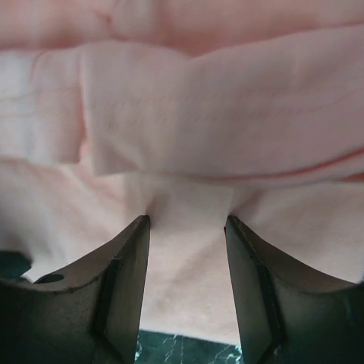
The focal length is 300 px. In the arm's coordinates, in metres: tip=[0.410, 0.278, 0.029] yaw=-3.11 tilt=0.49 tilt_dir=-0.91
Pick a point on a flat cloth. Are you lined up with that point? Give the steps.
Flat cloth: pixel (187, 258)
Spot straight below the gripper: (188, 222)
Error right in the picture ~ 0.000 m
Error up in the picture ~ -0.022 m
Picture right, in the arm's axes = (cos(yaw), sin(yaw)) = (cos(-3.11), sin(-3.11)) = (-1.000, -0.032)
Picture up, in the arm's axes = (-sin(yaw), cos(yaw)) = (0.032, -1.000)
Move = error right * picture right + error up * picture up = 0.000 * (-1.000, -0.032) + (-0.022) * (0.032, -1.000) = (-0.001, 0.022) m
Goal = tip + move = (0.410, 0.278) + (-0.001, 0.022) = (0.409, 0.300) m
Length of the move = sqrt((-0.001)**2 + 0.022**2) = 0.022 m
Lined up (within 0.02 m)? 0.022 >= 0.02, so no
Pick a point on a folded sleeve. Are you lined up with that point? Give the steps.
Folded sleeve: pixel (248, 106)
Spot straight below the gripper: (188, 222)
Error right in the picture ~ 0.027 m
Error up in the picture ~ 0.062 m
Picture right, in the arm's axes = (cos(yaw), sin(yaw)) = (cos(-3.11), sin(-3.11)) = (-1.000, -0.032)
Picture up, in the arm's axes = (-sin(yaw), cos(yaw)) = (0.032, -1.000)
Move = error right * picture right + error up * picture up = 0.027 * (-1.000, -0.032) + 0.062 * (0.032, -1.000) = (-0.025, -0.063) m
Goal = tip + move = (0.410, 0.278) + (-0.025, -0.063) = (0.385, 0.215) m
Length of the move = sqrt((-0.025)**2 + (-0.063)**2) = 0.068 m
Lined up (within 0.02 m)? 0.068 >= 0.02, so no
